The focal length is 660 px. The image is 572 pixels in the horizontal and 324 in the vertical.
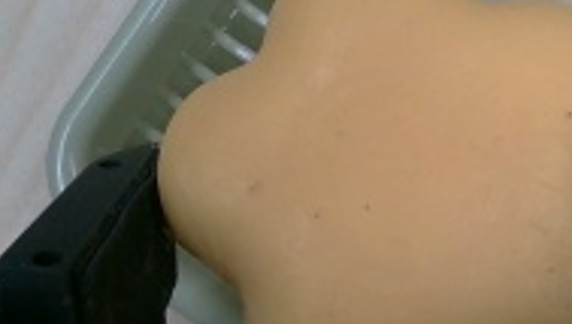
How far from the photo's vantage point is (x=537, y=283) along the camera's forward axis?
7.6cm

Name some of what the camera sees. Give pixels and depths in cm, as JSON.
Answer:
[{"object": "orange flower-shaped soap", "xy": [394, 171], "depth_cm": 8.0}, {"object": "dish", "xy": [137, 59], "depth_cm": 14.0}]

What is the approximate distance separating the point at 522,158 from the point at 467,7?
0.02 metres

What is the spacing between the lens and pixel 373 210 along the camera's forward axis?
0.08m

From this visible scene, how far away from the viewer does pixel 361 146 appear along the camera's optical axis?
0.265 feet

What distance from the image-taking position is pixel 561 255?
77mm

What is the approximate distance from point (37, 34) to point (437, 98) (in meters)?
0.13

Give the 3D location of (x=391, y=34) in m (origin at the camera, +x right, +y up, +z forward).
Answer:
(0.014, 0.016, 0.084)

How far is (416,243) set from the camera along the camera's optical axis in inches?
3.03

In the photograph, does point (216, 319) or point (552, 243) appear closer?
point (552, 243)

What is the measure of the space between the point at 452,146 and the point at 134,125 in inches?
3.32

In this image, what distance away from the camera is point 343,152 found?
8.1 centimetres

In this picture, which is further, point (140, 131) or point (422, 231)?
point (140, 131)

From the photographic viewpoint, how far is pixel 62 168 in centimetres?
13.4

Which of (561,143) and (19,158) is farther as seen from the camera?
(19,158)

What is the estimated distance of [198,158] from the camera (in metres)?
0.08

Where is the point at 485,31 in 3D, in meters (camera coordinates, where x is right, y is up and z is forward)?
(0.026, 0.017, 0.084)
